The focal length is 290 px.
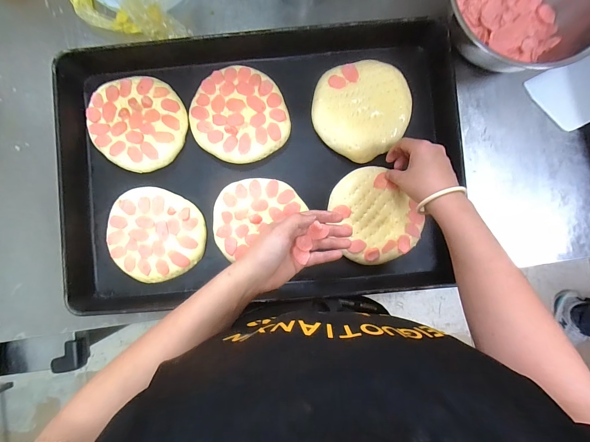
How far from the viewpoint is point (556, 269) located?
1.40 metres

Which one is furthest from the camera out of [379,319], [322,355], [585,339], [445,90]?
[585,339]

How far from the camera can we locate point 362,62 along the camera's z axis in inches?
17.73

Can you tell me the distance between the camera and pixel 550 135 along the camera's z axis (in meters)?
0.47

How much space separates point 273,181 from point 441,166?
9.29 inches

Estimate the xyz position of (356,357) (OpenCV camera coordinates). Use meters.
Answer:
(0.041, 0.090, 0.191)

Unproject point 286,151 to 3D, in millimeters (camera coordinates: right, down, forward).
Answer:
(-14, -116, 477)

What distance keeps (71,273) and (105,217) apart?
0.10 meters

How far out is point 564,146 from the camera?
1.534 feet

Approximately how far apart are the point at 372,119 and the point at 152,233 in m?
0.39

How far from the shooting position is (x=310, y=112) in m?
0.47

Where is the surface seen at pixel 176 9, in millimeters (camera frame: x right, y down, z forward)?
(-203, -363, 493)

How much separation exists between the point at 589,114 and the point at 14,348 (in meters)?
1.12

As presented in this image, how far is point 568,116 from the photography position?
0.47 m

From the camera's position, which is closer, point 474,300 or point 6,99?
point 474,300

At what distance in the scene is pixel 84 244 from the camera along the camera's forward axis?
0.46m

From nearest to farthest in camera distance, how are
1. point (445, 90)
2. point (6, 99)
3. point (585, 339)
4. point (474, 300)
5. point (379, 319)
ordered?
1. point (379, 319)
2. point (474, 300)
3. point (445, 90)
4. point (6, 99)
5. point (585, 339)

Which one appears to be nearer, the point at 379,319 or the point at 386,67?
the point at 379,319

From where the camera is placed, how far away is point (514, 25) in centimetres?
42.5

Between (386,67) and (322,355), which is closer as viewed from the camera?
(322,355)

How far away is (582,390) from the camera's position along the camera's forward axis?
0.24 meters

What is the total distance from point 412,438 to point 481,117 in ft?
1.64
